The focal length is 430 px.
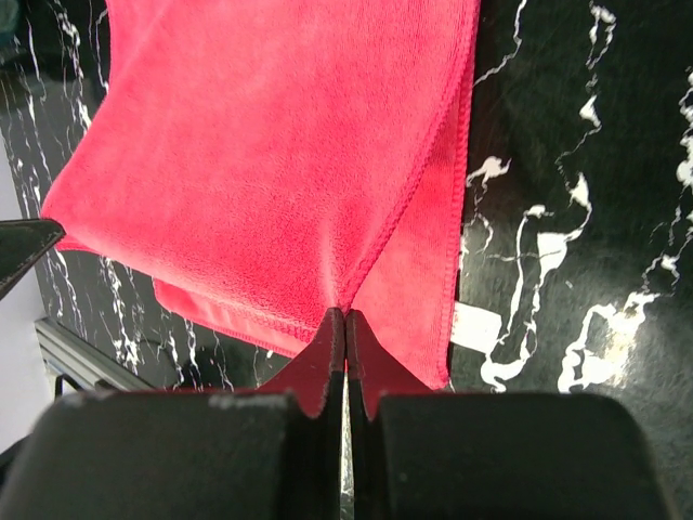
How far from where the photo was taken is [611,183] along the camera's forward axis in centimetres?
17.9

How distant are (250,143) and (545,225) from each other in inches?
6.32

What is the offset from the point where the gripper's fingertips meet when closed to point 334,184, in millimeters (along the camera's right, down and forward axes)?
(-6, -57, 49)

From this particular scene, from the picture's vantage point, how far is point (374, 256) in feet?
0.540

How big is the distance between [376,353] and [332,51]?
17.4 centimetres

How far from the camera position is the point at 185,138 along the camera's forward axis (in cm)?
26.7

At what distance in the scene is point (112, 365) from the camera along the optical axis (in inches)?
21.61

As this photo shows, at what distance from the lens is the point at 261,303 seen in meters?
0.183

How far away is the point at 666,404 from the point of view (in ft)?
0.622

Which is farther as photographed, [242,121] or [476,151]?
[242,121]

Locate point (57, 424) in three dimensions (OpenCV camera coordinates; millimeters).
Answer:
(-23, 12, 33)

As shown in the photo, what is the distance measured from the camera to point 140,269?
0.246 metres

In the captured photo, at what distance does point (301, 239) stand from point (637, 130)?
14.6 cm

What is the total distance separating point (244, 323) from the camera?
356 millimetres

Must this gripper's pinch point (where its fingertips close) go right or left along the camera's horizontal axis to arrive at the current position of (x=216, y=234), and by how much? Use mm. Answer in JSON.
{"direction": "left", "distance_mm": 68}

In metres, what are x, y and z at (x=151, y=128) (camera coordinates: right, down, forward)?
(-0.136, -0.093, 0.286)

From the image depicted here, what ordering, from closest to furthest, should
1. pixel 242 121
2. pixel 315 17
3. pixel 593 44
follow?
pixel 593 44 < pixel 315 17 < pixel 242 121

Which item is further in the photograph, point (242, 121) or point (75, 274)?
point (75, 274)

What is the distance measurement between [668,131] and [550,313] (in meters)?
0.092

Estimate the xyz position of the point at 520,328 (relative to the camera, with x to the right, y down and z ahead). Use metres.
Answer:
(0.088, 0.033, 0.220)

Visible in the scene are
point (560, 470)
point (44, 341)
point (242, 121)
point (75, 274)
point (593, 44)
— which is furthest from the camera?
point (44, 341)

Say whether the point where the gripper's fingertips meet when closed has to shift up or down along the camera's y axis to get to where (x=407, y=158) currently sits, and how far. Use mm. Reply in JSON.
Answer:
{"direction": "up", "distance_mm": 65}

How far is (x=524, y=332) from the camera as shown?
0.718 feet

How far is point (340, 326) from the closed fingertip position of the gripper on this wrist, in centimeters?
2.4

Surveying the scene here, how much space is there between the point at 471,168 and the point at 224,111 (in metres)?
0.151

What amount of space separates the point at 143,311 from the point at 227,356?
138 mm

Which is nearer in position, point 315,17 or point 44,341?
point 315,17
